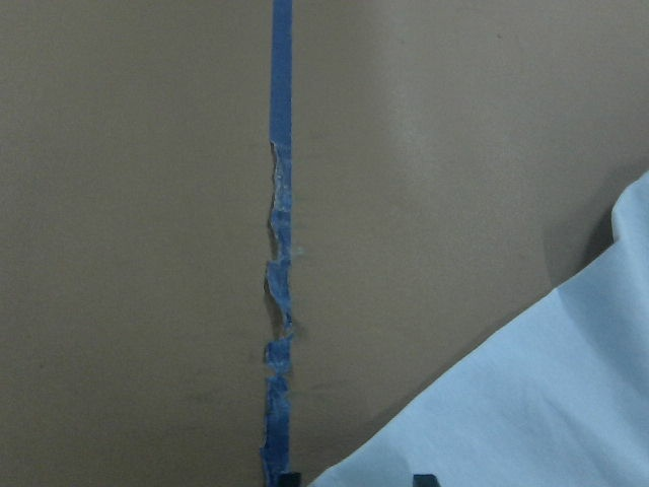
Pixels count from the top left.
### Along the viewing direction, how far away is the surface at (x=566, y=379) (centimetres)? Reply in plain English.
The depth of the surface at (x=566, y=379) is 18.6 cm.

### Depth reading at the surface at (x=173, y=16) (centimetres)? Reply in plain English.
The surface at (x=173, y=16) sits 23.6 cm from the camera.

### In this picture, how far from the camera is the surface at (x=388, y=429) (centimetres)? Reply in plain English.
The z-distance from the camera to the surface at (x=388, y=429) is 16.7 cm.

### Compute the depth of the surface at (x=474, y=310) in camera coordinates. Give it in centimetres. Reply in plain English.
Measured from the camera, the surface at (x=474, y=310) is 19.4 cm away.

